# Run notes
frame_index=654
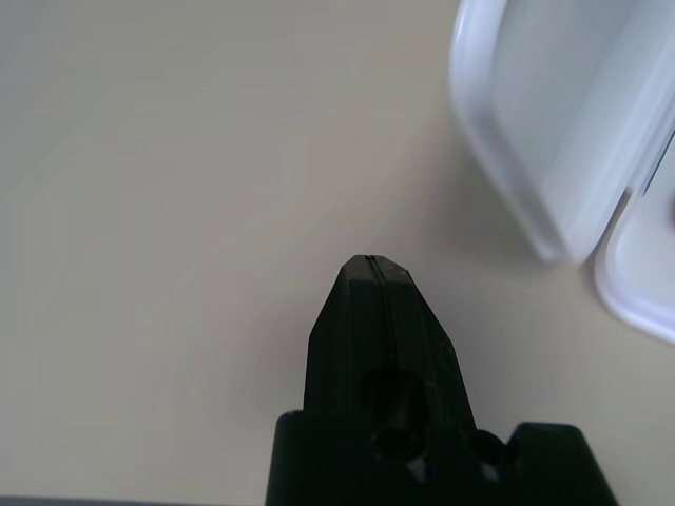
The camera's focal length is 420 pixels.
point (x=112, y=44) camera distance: 276 millimeters
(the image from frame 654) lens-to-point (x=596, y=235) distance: 125 millimeters
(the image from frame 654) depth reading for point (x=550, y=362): 121 millimeters
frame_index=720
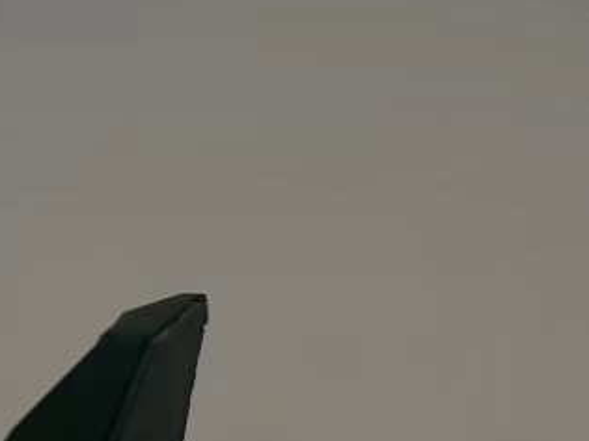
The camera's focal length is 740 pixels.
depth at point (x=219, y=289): 276 millimeters
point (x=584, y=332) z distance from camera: 230 millimeters
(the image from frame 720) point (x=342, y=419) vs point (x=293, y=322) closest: Point (x=342, y=419)
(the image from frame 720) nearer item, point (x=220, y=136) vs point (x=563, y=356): Point (x=563, y=356)
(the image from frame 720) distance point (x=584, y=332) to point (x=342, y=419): 85 millimeters
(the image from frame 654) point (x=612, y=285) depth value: 120 millimeters
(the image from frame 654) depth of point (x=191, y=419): 160 millimeters
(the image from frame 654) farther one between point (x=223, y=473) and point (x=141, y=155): Point (x=141, y=155)
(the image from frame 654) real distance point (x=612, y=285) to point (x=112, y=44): 316 millimeters
